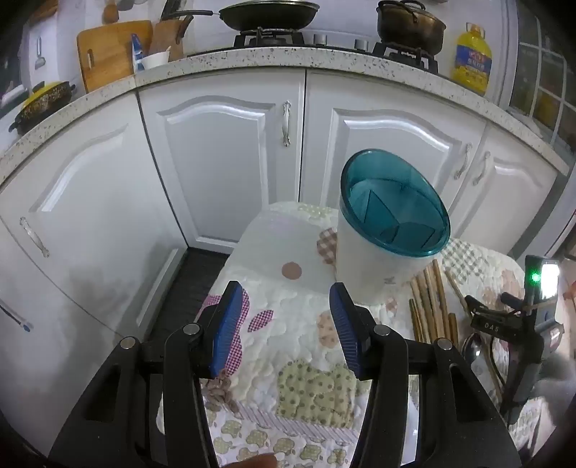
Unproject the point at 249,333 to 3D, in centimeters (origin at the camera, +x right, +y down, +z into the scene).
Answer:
(-3.9, 10.7, 22.4)

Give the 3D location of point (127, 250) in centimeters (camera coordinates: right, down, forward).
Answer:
(-45.6, 4.4, 52.7)

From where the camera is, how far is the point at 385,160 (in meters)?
0.221

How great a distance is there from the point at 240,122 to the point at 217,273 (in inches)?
22.39

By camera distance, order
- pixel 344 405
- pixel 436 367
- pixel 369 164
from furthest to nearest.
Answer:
pixel 369 164, pixel 344 405, pixel 436 367

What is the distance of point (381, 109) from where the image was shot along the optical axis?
380 mm

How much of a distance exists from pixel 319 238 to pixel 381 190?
119 millimetres

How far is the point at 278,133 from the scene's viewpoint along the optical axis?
0.468m

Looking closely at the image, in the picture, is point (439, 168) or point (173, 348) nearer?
point (173, 348)

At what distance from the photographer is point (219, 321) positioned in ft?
0.273

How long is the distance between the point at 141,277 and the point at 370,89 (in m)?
0.807

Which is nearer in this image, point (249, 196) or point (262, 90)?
point (262, 90)

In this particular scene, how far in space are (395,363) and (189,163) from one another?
0.650 metres

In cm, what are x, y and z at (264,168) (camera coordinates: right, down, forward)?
(-5.3, -17.0, 54.7)

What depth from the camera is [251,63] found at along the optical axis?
33.6cm

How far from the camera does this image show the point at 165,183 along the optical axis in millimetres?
643

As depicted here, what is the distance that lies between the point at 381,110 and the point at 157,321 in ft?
3.055

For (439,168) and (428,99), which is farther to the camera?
(439,168)

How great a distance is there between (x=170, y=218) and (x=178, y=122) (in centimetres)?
37.0

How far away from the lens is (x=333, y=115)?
0.415 m

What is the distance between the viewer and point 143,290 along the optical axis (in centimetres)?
61.3

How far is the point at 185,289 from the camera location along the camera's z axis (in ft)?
2.537

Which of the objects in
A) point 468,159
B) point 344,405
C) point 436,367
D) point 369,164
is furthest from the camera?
point 468,159
